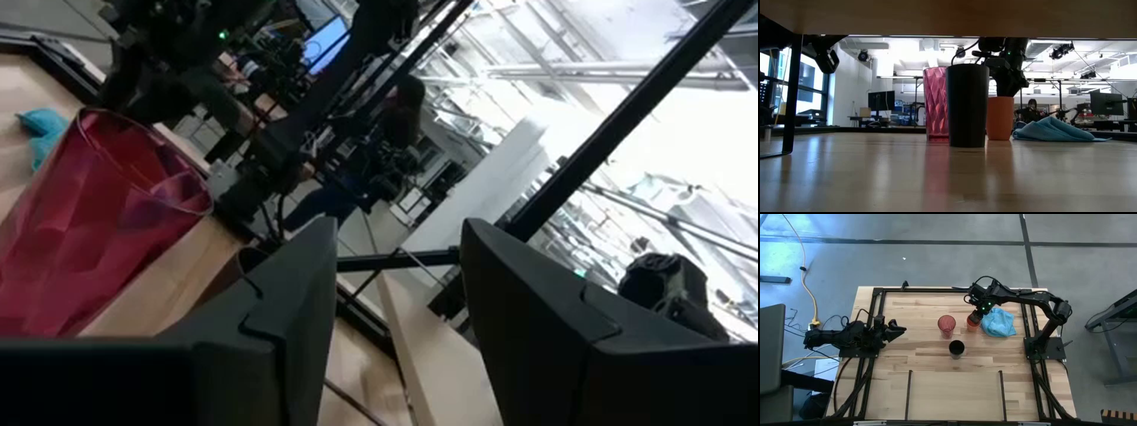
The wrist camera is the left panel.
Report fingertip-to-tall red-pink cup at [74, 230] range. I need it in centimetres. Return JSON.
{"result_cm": 20.7}
